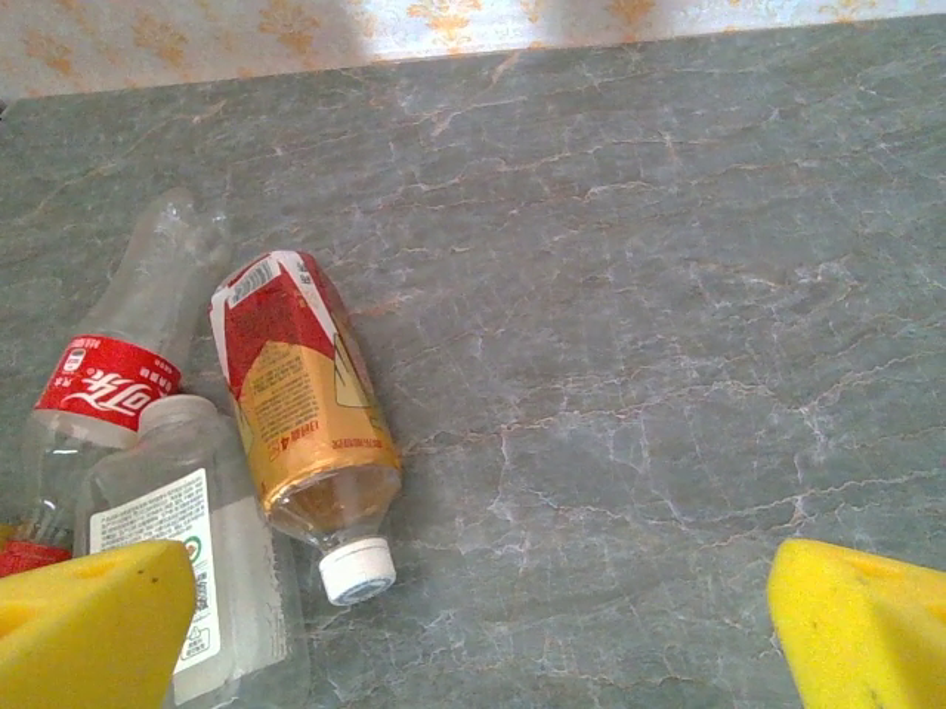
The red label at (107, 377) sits 298 mm from the gripper's fingertips.
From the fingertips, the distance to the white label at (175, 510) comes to 226 mm.
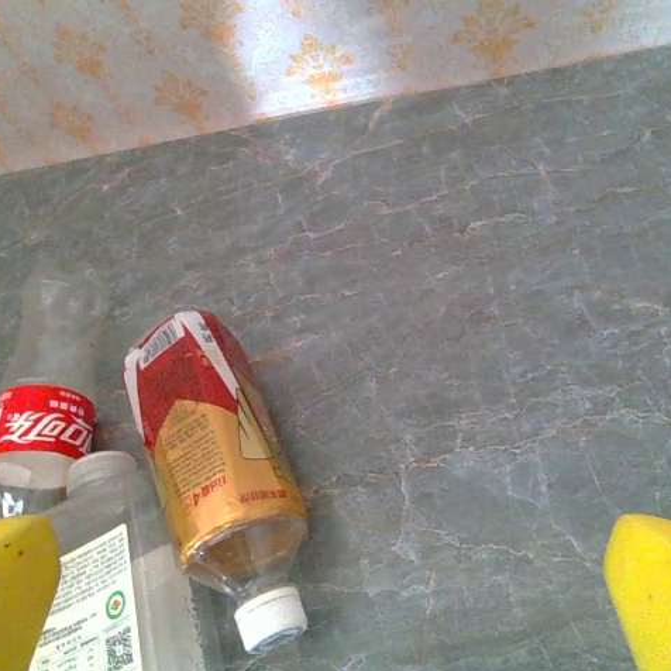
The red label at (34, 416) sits 304 mm from the gripper's fingertips.
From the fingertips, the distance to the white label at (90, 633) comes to 223 mm.
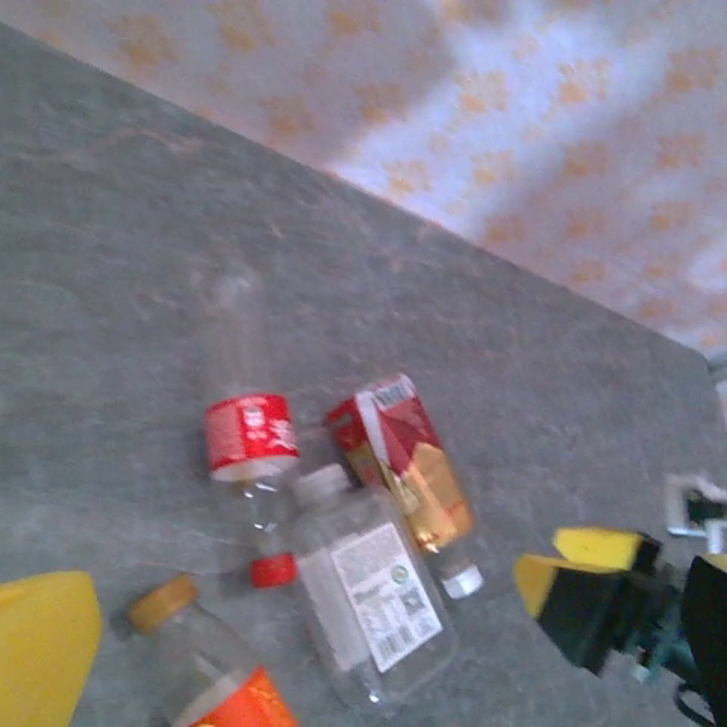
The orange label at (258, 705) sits 298 mm from the gripper's fingertips.
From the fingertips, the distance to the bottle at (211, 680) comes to 306 mm.
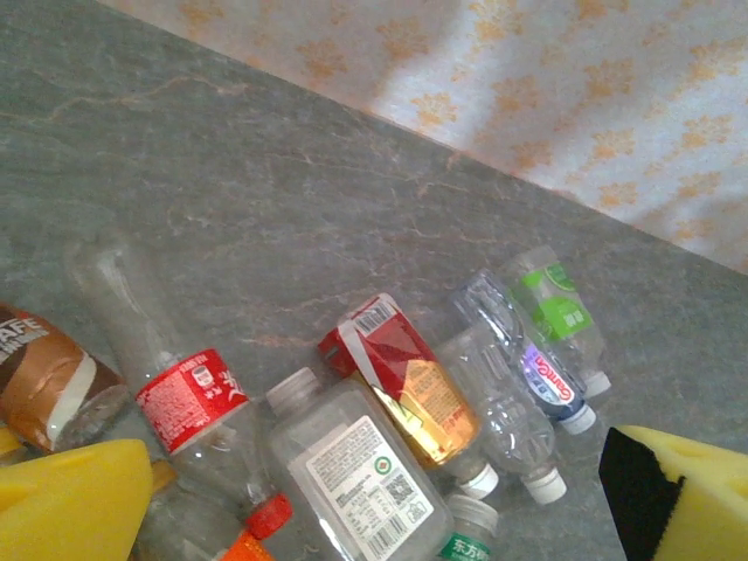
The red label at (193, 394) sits 235 mm from the gripper's fingertips.
